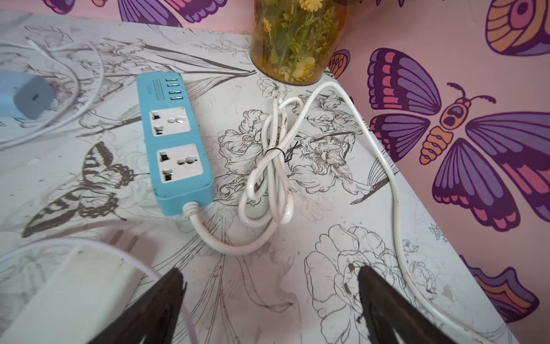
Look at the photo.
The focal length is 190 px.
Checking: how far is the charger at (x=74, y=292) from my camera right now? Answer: 121 millimeters
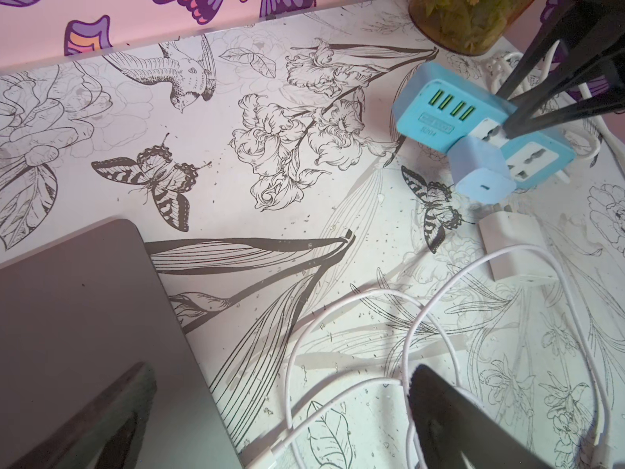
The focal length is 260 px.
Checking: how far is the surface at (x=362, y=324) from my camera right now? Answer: 215 millimeters
